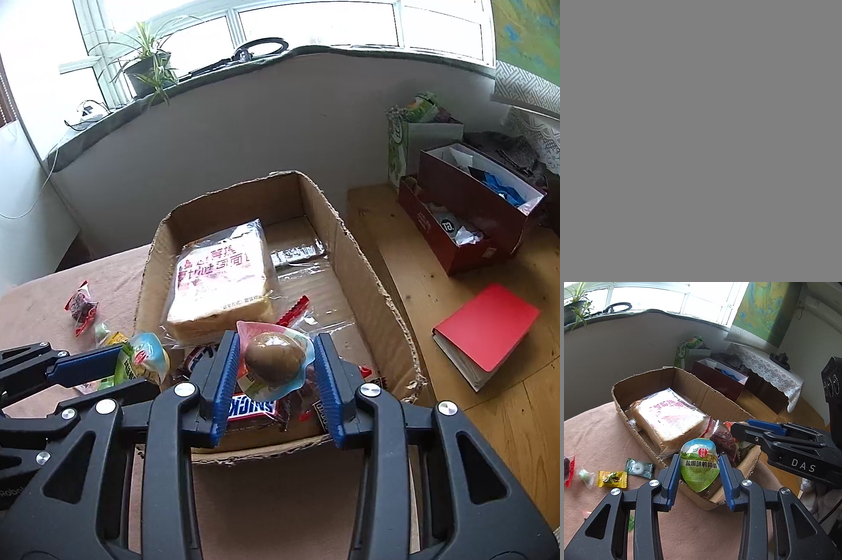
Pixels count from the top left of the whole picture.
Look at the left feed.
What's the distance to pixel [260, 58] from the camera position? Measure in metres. 0.815 metres
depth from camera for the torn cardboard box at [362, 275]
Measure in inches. 7.1 inches
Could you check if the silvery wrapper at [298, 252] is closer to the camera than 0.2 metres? No
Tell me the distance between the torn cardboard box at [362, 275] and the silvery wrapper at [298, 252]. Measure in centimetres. 10.9 centimetres
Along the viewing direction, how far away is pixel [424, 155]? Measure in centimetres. 50.8 centimetres
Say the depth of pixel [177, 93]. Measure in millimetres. 521 millimetres
